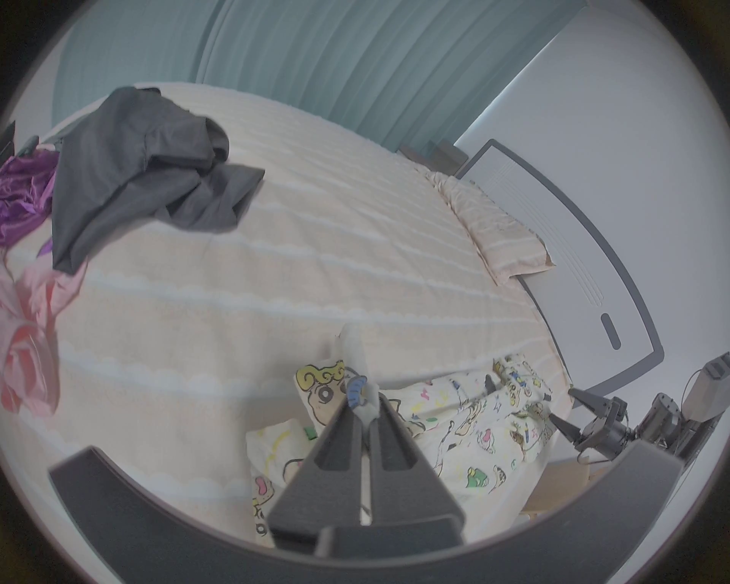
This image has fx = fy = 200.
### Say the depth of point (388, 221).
Roughly 15.6 in from the viewpoint.

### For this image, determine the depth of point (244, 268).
Somewhere near 7.2 in.

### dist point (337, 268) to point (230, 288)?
That's roughly 5.0 in.

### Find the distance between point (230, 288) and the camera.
Around 6.5 in.

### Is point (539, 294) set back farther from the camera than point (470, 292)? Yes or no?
yes

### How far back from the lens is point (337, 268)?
Its depth is about 9.8 in.

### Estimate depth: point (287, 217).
I'd estimate 9.9 in.

